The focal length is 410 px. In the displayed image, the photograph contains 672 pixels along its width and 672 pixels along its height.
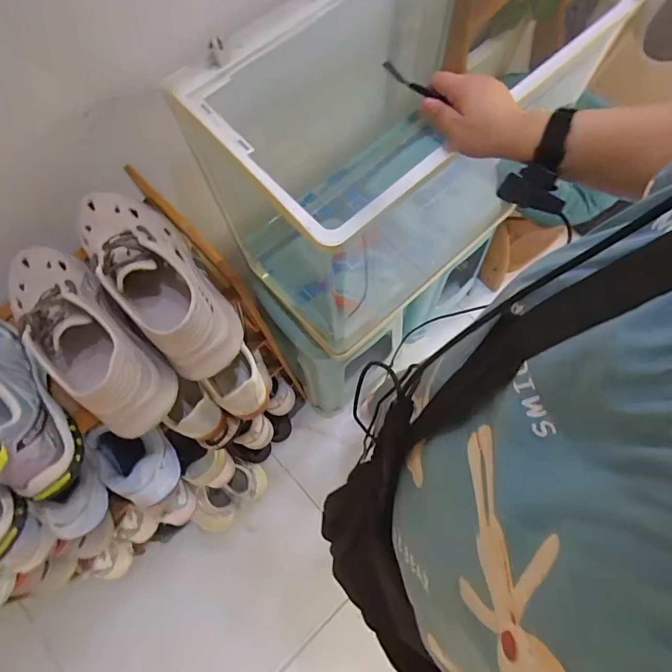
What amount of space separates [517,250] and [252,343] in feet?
3.267

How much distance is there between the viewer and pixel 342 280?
910 millimetres

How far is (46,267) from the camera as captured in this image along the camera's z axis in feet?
1.754

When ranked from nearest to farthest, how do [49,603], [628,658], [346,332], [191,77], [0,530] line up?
[628,658] → [0,530] → [191,77] → [346,332] → [49,603]

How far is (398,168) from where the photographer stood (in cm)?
107.3

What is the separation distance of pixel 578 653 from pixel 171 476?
58.5cm

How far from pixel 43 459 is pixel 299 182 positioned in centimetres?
95.1

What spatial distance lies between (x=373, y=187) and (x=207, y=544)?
118.7 cm

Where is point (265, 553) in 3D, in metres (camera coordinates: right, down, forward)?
(-0.206, 0.637, 1.192)

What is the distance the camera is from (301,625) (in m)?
1.175

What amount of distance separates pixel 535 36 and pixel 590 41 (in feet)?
2.876

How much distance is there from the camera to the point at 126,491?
591 mm

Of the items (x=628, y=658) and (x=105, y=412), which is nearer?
(x=628, y=658)

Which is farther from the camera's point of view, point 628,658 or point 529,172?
point 529,172

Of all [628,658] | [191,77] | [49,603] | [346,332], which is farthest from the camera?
[49,603]

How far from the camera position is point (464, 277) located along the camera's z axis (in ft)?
4.317

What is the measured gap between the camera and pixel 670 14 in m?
0.965

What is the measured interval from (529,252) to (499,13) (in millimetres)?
668

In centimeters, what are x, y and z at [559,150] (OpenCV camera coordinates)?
(23.7, -19.6, 43.0)

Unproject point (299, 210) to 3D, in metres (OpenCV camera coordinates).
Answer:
(-0.043, -0.145, 0.470)

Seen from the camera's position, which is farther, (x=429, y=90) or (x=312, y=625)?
(x=312, y=625)

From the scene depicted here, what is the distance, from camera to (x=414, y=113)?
993mm

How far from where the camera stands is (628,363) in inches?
7.70
